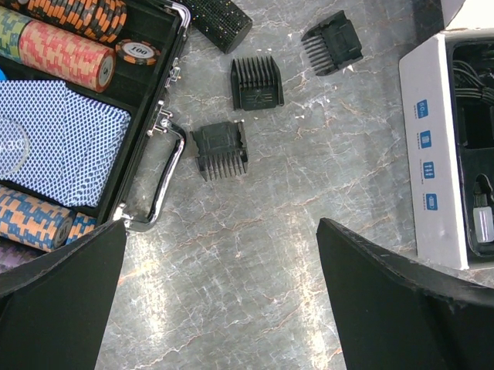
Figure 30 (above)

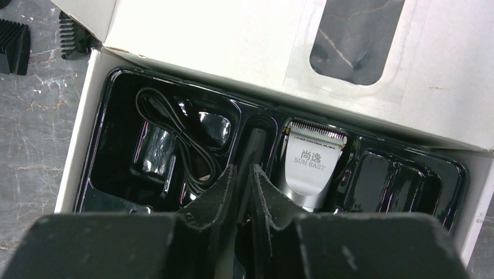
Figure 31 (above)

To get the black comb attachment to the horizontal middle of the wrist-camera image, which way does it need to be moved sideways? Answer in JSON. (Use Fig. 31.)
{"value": "right"}

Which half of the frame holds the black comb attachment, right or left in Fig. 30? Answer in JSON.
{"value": "right"}

